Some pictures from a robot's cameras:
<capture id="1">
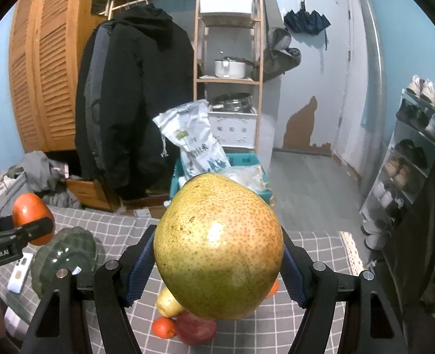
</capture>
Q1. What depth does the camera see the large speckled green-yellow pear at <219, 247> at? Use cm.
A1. 6.8 centimeters.

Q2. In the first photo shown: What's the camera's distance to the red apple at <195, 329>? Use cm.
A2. 21.8 centimeters.

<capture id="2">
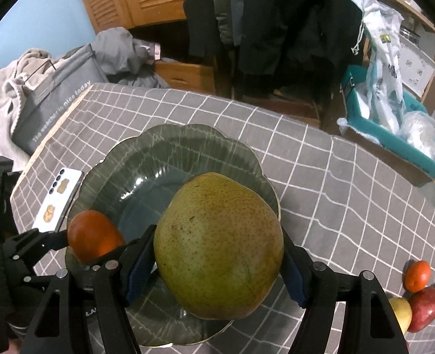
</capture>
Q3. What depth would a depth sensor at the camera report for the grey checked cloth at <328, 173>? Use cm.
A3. 19.2 centimeters.

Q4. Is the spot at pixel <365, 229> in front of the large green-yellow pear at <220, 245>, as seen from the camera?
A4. No.

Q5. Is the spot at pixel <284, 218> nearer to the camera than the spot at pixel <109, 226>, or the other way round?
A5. The spot at pixel <109, 226>.

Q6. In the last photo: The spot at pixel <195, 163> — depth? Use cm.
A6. 23.0 centimeters.

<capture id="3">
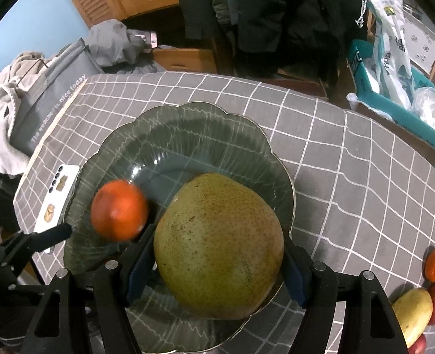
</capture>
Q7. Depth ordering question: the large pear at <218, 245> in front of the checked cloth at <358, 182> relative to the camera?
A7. Yes.

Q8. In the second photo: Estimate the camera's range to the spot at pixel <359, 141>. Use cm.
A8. 31.9 centimeters.

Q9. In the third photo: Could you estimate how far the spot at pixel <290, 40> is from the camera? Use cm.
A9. 38.5 centimeters.

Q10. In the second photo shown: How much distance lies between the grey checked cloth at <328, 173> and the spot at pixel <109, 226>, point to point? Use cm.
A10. 24.4 centimeters.

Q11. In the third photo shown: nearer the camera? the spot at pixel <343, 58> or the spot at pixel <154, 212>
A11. The spot at pixel <154, 212>.

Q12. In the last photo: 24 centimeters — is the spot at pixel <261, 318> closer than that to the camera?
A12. Yes.

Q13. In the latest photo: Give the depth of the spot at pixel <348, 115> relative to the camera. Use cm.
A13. 17.6 centimeters.

